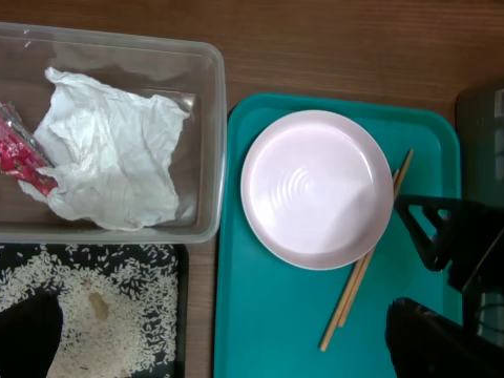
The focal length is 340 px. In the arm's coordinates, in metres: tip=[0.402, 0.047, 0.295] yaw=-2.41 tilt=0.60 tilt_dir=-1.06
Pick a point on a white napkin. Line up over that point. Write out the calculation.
White napkin: at (106, 134)
Spot straight below the gripper: (185, 250)
Gap right in the image ≈ -0.090 m
Gap up in the image ≈ 0.125 m
Image right, in the arm's axes = (cos(yaw), sin(yaw)) = (cos(-2.41), sin(-2.41)) = (-0.744, -0.668)
Image up, in the arm's axes = (-sin(yaw), cos(yaw)) = (0.668, -0.744)
Move = gap right × image right + gap up × image up = -0.090 × (-0.744, -0.668) + 0.125 × (0.668, -0.744) = (0.150, -0.033) m
Target = tip + move = (0.402, 0.047) + (0.150, -0.033) = (0.552, 0.014) m
Length of the move = √(0.150² + (-0.033)²) = 0.154 m
Already lined up (within 0.02 m)? 0.154 ≥ 0.02, so no
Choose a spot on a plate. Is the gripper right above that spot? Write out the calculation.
Plate: at (316, 182)
Spot straight below the gripper: (185, 250)
Gap right in the image ≈ 0.157 m
Gap up in the image ≈ 0.085 m
Image right, in the arm's axes = (cos(yaw), sin(yaw)) = (cos(-2.41), sin(-2.41)) = (-0.744, -0.668)
Image up, in the arm's axes = (-sin(yaw), cos(yaw)) = (0.668, -0.744)
Move = gap right × image right + gap up × image up = 0.157 × (-0.744, -0.668) + 0.085 × (0.668, -0.744) = (-0.060, -0.168) m
Target = tip + move = (0.402, 0.047) + (-0.060, -0.168) = (0.342, -0.121) m
Length of the move = √((-0.060)² + (-0.168)²) = 0.178 m
Lined up (within 0.02 m)? 0.178 ≥ 0.02, so no
